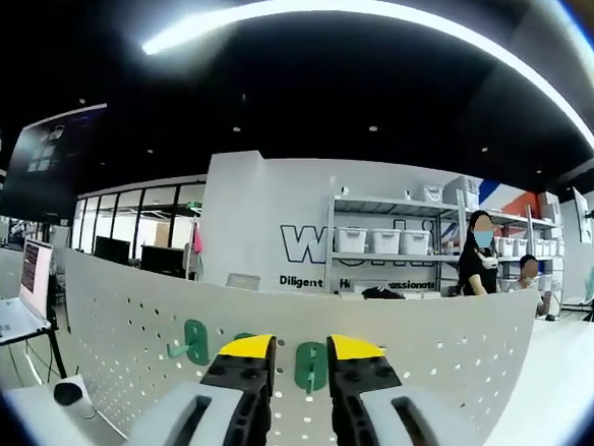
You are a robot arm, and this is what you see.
Please report the distance between the lens and the green hook at (312, 370). (Unit: meters)
0.13

the pegboard at (449, 341) further from lens than the spot at (317, 219)
(Y/N)
N.

What is the depth separation between the spot at (451, 258) and the spot at (263, 231), the farther of the two (meters)?
0.79

How far is the spot at (429, 216) from where the picture was taken (meters)?
2.44

